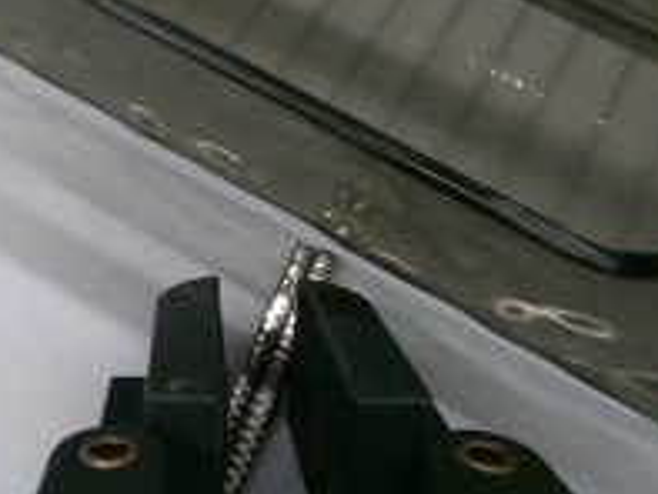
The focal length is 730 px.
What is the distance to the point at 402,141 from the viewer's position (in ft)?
0.298

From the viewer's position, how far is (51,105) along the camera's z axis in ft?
0.404

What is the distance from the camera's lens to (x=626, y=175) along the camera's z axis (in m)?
0.079

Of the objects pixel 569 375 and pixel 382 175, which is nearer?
pixel 382 175

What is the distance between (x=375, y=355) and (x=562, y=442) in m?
0.051

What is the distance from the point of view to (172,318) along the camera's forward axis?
0.082 meters

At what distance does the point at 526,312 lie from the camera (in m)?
0.110

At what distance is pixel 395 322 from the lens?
11.9 centimetres

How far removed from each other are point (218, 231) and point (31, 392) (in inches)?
1.56

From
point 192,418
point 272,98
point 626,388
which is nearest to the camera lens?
point 192,418

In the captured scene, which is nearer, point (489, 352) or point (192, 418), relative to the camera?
point (192, 418)

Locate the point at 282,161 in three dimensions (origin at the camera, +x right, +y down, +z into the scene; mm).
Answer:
(-7, -12, 107)

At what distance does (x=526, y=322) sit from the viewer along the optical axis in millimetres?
112

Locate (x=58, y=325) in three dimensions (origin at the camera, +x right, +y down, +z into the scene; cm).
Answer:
(-4.2, 1.2, 10.8)

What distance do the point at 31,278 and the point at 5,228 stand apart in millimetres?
10

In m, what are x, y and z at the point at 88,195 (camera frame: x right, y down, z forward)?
(-0.040, -0.009, 0.118)

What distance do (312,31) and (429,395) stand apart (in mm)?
41

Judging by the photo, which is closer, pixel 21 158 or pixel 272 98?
pixel 272 98

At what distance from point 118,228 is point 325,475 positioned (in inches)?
2.30

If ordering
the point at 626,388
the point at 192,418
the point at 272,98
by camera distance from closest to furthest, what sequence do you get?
1. the point at 192,418
2. the point at 272,98
3. the point at 626,388

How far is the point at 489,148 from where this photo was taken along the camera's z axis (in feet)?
0.279

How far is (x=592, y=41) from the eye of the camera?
0.222 ft
